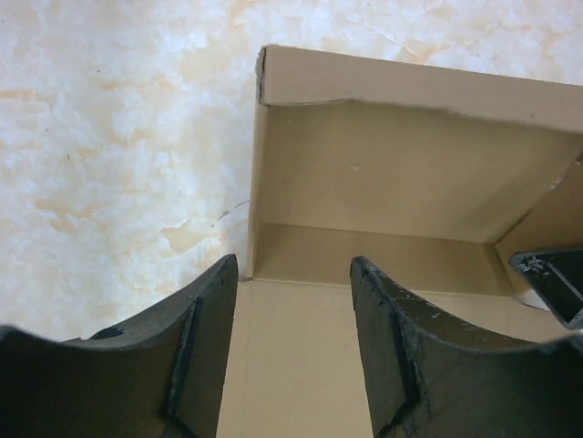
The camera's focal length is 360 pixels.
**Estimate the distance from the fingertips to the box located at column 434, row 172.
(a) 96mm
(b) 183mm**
b

